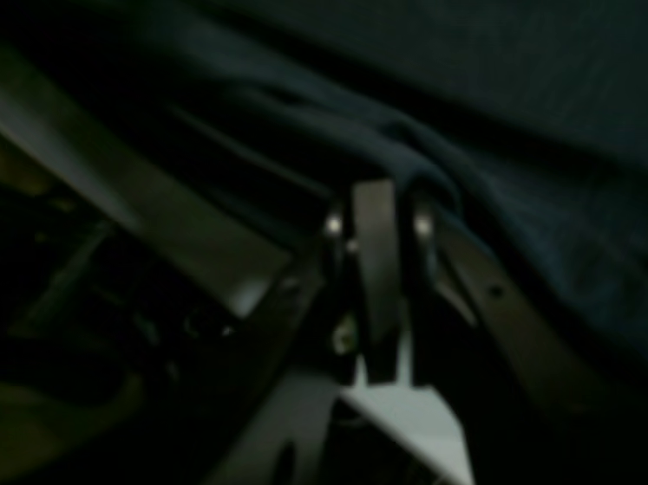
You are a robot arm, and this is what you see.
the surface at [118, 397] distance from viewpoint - 115.4cm.
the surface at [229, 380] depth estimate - 6.5cm.
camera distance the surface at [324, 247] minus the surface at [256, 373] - 3.1cm.
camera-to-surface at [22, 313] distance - 107.7cm.
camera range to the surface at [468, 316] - 7.7cm.
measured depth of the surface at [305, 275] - 8.9cm.
